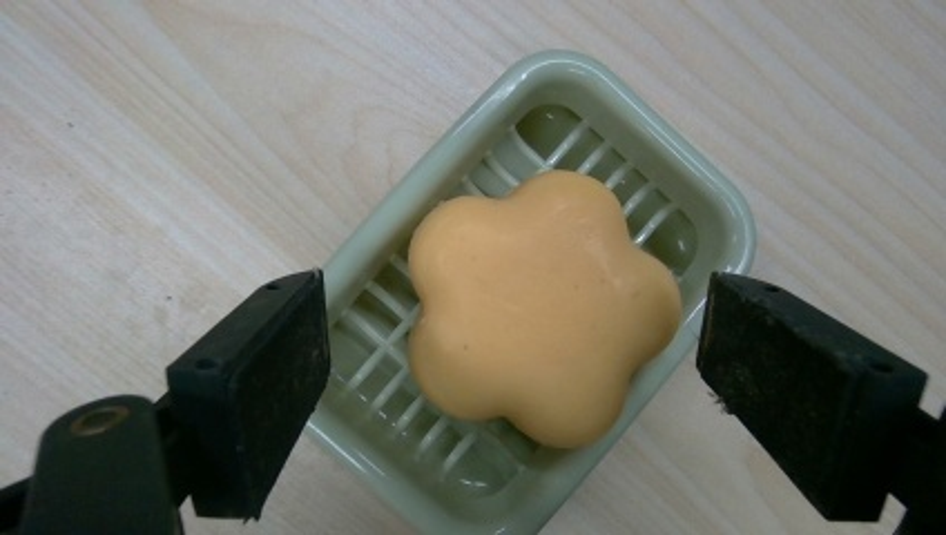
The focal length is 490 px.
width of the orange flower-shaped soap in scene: 60 mm
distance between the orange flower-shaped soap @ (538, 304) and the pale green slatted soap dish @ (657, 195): 62 mm
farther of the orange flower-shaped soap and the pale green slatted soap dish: the pale green slatted soap dish
